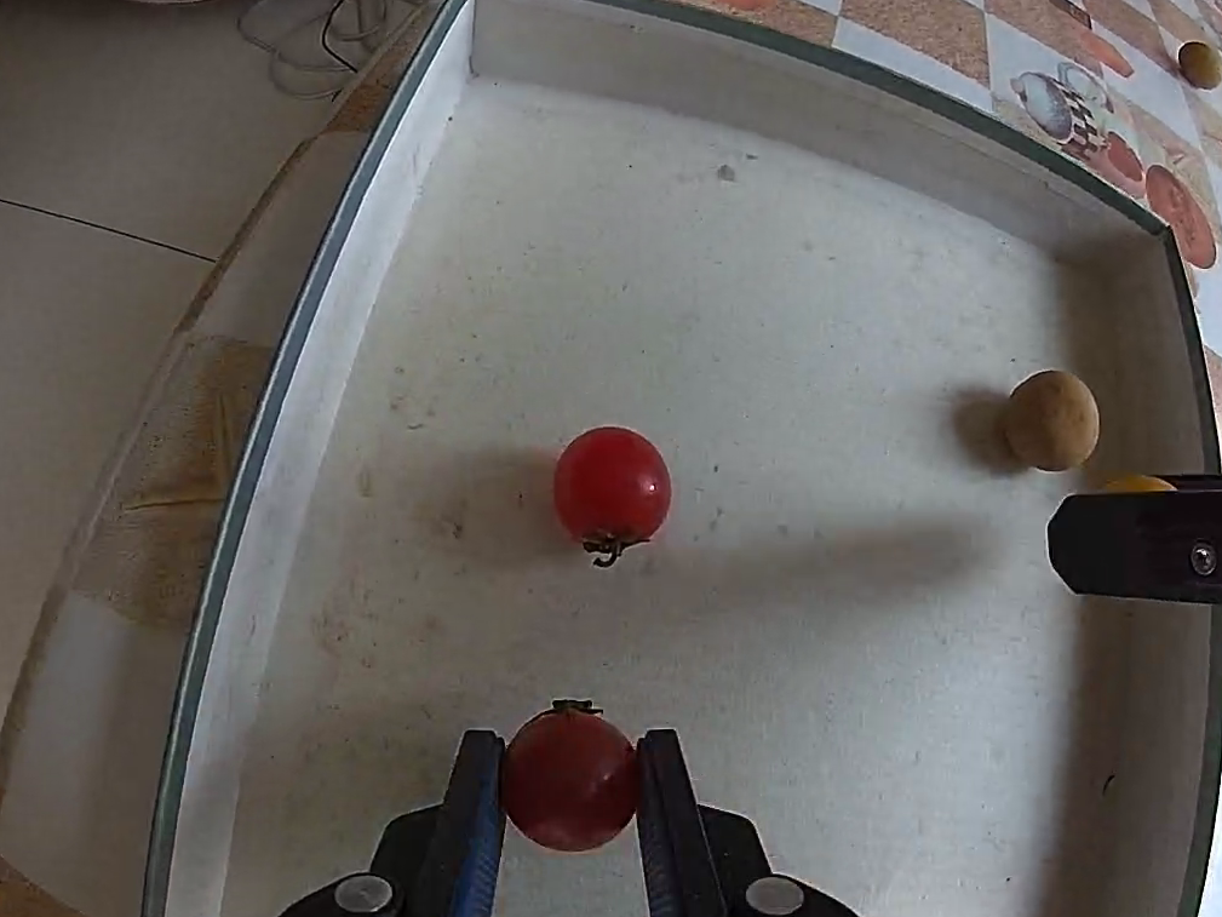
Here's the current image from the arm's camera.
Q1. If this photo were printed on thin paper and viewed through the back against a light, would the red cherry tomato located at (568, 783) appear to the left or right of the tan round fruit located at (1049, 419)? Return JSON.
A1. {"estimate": "right"}

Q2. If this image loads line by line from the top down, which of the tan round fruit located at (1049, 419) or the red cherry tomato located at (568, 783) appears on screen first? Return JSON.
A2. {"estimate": "the tan round fruit"}

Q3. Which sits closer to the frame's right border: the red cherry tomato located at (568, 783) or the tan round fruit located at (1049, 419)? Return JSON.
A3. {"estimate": "the tan round fruit"}

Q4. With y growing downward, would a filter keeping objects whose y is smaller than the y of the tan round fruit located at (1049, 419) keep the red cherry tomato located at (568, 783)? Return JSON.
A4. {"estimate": "no"}

